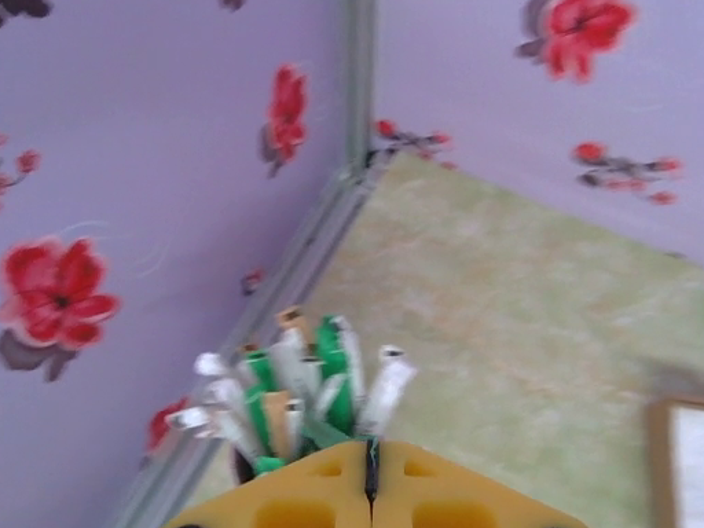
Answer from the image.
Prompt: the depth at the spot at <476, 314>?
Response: Around 58.4 cm.

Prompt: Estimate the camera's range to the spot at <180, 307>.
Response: Around 49.8 cm.

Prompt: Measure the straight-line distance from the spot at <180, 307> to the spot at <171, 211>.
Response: Around 11.1 cm.

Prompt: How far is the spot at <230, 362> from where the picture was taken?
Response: Around 60.7 cm.

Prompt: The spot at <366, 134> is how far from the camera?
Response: Around 68.7 cm.

